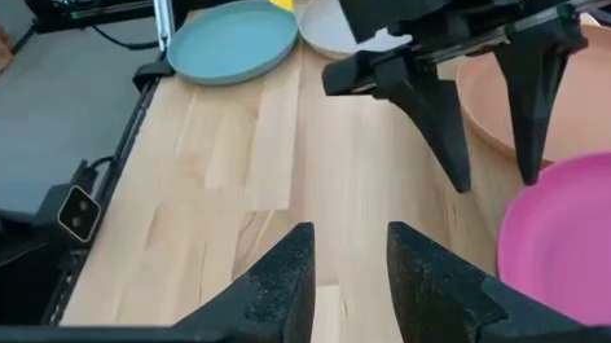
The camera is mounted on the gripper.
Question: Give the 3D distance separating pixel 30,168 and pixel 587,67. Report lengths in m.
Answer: 2.146 m

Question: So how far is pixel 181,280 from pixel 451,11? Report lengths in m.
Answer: 0.296 m

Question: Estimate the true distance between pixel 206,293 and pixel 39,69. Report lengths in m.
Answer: 2.682 m

